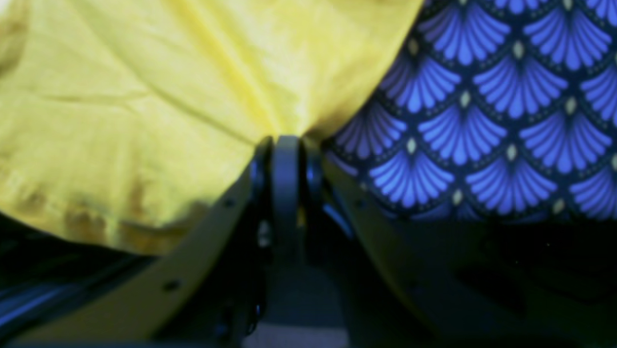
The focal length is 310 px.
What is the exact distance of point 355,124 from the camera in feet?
0.446

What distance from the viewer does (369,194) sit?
0.138m

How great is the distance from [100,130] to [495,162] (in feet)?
0.548

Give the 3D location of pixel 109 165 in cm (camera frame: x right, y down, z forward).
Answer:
(-8.4, -0.3, 12.8)

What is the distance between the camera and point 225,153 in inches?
4.89

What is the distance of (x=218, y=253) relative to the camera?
66mm

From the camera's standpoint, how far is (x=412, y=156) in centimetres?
13.6

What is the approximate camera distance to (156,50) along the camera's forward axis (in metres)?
0.126

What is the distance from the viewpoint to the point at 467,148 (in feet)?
0.440

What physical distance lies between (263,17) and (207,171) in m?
0.065

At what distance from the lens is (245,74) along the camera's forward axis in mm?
123

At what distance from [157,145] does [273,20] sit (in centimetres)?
6.9

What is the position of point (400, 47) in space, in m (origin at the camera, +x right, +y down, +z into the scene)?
(0.038, -0.053, 0.133)

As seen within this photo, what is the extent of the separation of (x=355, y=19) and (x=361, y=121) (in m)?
0.040

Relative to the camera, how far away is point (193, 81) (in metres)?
0.126

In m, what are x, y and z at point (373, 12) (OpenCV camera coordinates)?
(0.025, -0.062, 0.122)

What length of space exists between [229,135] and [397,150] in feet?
0.232

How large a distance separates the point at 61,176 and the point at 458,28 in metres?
0.178
